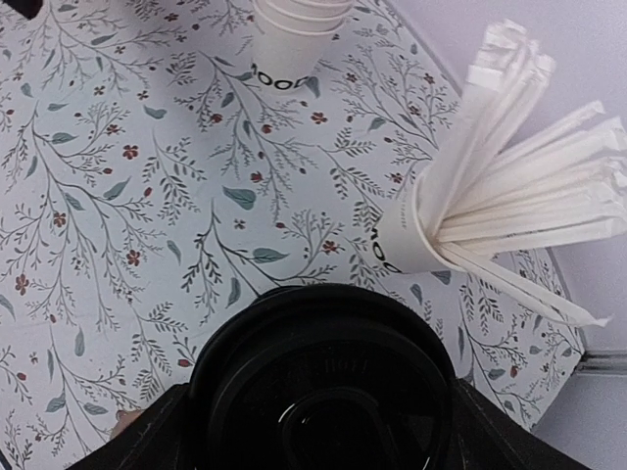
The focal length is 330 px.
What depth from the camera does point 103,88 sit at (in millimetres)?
296

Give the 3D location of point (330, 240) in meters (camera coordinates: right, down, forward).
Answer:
(0.015, 0.007, 0.325)

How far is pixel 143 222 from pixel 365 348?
0.263 metres

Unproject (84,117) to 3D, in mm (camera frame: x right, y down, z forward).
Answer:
(-245, -122, 283)

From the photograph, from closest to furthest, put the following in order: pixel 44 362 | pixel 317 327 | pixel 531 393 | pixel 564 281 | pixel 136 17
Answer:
1. pixel 317 327
2. pixel 44 362
3. pixel 136 17
4. pixel 531 393
5. pixel 564 281

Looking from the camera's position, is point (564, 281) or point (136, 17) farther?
point (564, 281)

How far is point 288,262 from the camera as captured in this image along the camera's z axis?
0.308 meters

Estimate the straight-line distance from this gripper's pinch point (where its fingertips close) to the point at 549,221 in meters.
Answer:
0.181

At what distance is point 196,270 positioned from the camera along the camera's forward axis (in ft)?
0.927

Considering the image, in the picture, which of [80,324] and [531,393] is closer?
[80,324]

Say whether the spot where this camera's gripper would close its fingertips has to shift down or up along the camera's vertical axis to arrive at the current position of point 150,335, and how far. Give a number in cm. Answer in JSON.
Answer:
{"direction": "down", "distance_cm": 3.7}

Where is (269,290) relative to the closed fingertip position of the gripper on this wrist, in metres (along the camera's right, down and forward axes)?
(-0.042, -0.001, 0.202)

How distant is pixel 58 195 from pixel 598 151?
1.450ft

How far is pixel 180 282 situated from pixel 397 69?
38.1 centimetres

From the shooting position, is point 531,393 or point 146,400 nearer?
point 146,400

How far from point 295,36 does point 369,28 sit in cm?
23.6

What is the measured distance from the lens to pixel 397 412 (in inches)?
3.20

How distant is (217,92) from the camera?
33.1 cm

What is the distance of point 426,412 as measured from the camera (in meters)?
0.082

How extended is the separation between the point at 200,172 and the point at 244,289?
0.119m

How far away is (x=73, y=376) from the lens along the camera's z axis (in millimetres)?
226

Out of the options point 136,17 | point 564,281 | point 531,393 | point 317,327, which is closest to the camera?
point 317,327

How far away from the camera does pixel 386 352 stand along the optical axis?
8.2 centimetres

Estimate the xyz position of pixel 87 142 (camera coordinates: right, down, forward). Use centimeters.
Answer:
(-23.2, -9.2, 27.9)

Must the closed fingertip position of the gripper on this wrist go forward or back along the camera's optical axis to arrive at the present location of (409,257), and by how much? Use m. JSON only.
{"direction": "forward", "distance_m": 0.163}

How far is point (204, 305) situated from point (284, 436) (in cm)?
22.0

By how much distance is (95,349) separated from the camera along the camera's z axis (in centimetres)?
23.9
